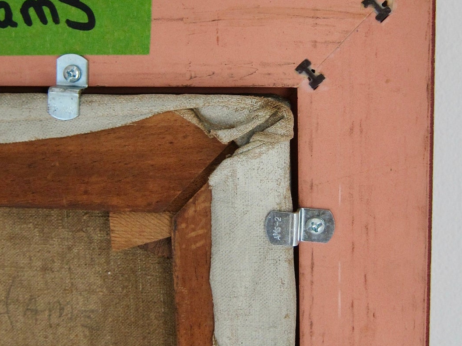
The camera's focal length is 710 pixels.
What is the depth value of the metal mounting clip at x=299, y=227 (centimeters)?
31.8 centimeters
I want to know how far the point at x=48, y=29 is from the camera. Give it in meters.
0.327 meters
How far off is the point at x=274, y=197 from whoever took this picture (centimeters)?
32.1 centimeters
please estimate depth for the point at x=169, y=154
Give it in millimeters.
327 millimeters
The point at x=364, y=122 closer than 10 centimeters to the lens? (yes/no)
no
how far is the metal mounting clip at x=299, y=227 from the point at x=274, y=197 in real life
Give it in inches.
0.7 inches
